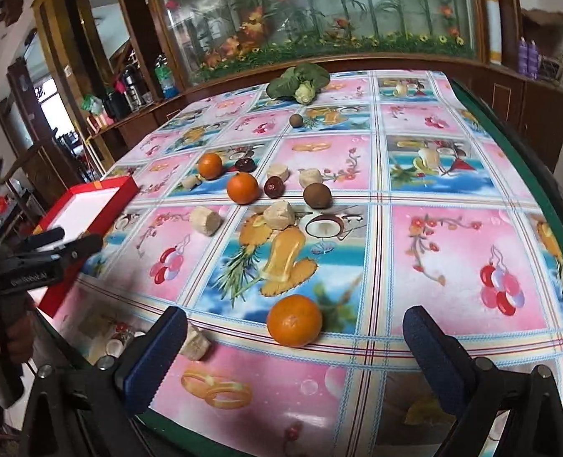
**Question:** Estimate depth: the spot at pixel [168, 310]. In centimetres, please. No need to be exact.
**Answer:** The depth is 10 centimetres.

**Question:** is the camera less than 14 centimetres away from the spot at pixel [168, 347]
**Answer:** yes

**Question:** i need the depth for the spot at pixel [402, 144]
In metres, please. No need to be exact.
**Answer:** I'd estimate 0.28 metres.

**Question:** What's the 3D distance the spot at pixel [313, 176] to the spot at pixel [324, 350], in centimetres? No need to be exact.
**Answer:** About 17 centimetres, straight-line.

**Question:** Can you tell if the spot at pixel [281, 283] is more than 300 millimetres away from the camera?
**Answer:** no

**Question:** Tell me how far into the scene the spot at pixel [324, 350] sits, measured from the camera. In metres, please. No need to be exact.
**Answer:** Close to 0.14 metres.

